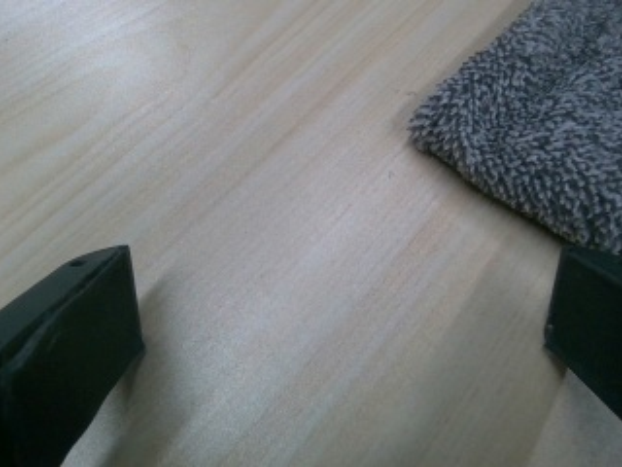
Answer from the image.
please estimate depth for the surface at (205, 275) About 10.5 cm
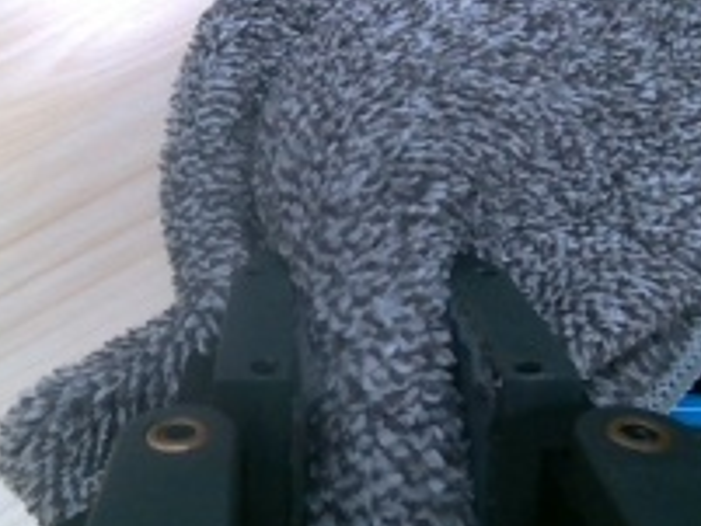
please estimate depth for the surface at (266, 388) About 6.8 cm
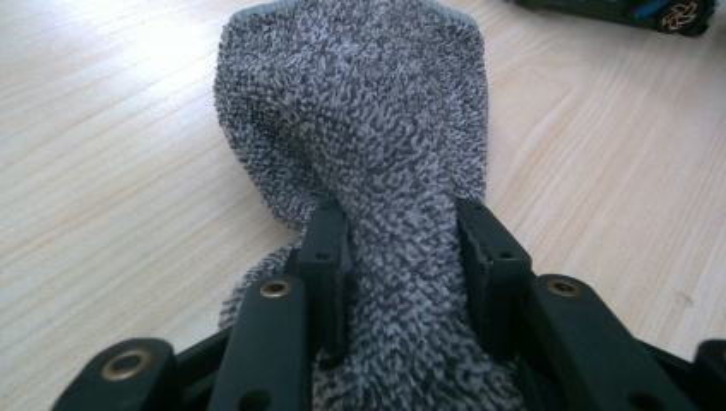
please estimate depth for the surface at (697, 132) About 18.2 cm
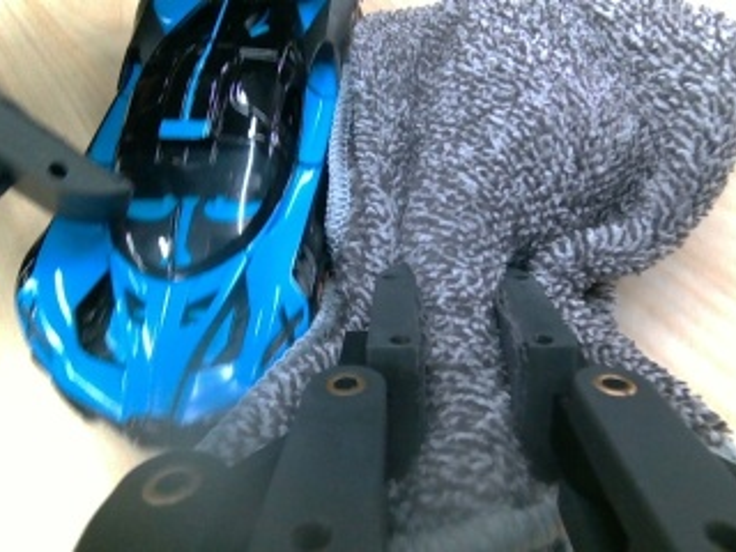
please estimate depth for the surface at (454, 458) About 6.8 cm
